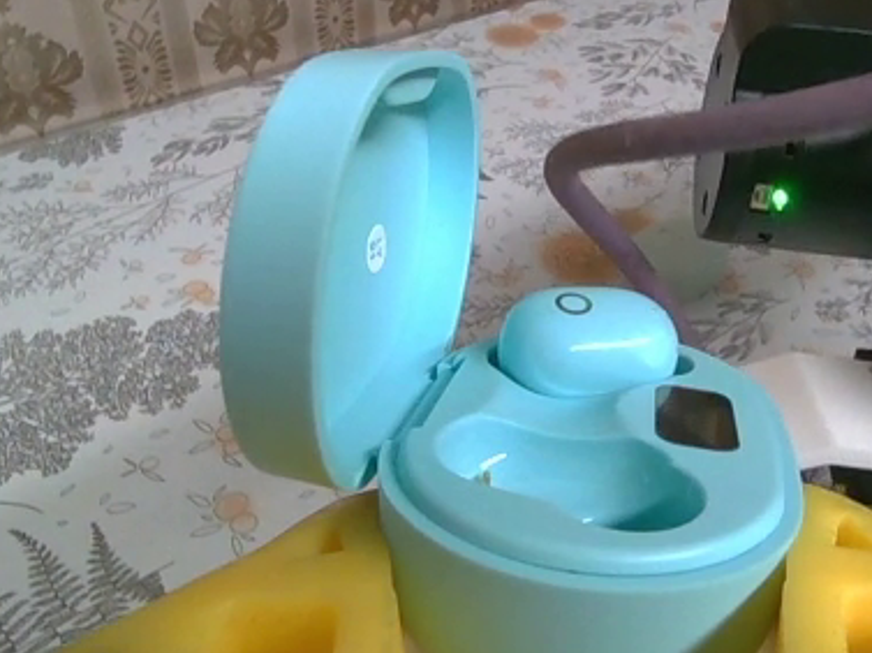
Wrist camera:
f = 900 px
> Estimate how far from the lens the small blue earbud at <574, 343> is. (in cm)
Estimated at 9.9 cm.
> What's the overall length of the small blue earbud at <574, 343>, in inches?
Best guess, 0.8 in.
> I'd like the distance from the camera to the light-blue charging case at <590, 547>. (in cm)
Looks like 7.0 cm.
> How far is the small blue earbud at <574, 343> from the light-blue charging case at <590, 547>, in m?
They're about 0.031 m apart.
